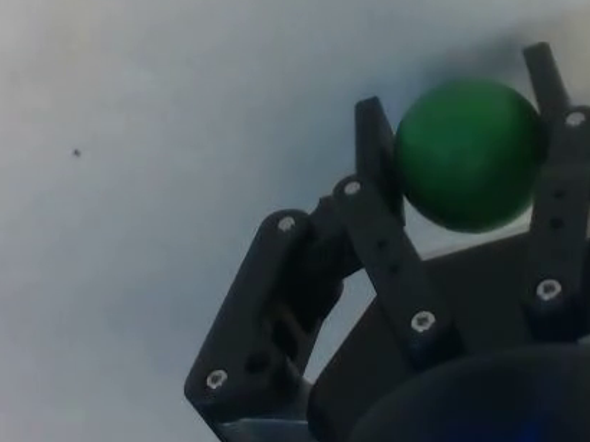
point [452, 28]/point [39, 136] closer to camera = point [452, 28]
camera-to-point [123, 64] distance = 295 millimeters
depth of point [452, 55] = 270 millimeters
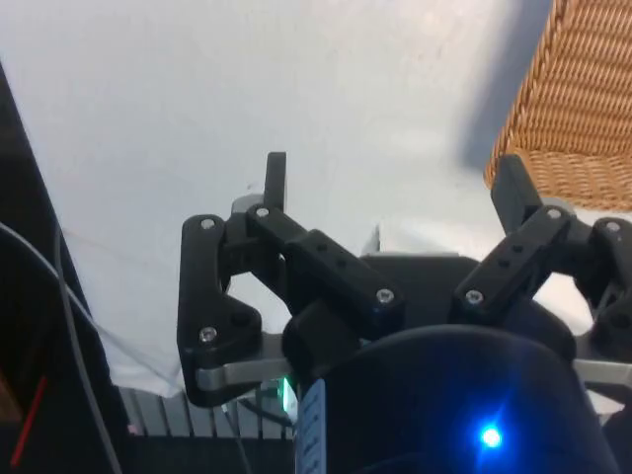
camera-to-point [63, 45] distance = 554 millimeters
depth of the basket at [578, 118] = 586 millimeters
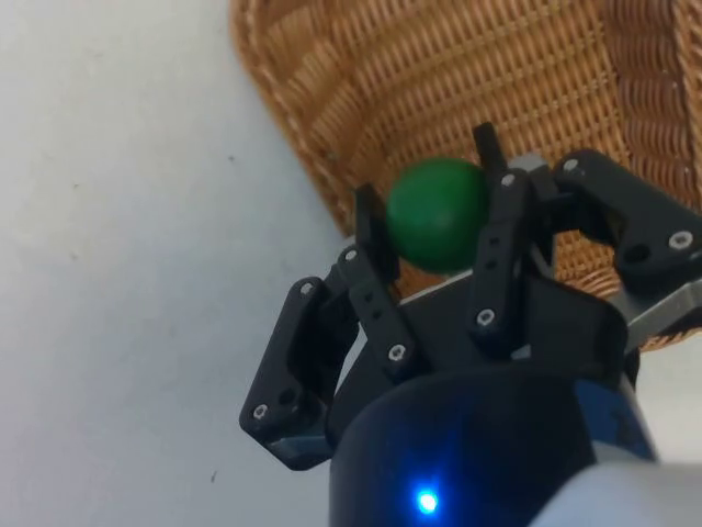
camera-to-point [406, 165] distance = 385 millimeters
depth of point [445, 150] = 381 millimeters
